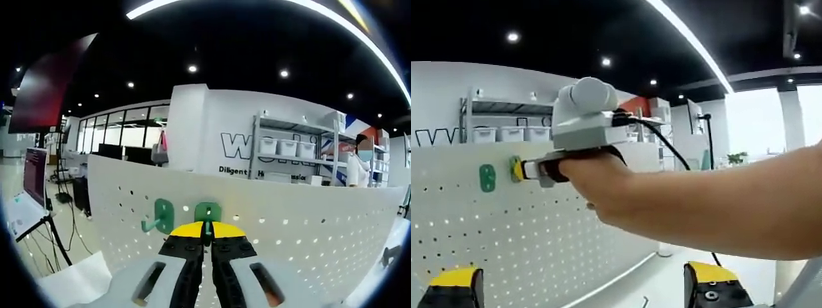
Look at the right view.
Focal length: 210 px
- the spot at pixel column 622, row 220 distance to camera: 18.8 centimetres
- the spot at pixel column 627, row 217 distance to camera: 18.4 centimetres
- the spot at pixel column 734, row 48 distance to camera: 328.3 centimetres
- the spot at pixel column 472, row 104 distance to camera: 181.1 centimetres
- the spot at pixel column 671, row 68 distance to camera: 432.2 centimetres
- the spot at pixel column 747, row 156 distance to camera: 352.7 centimetres
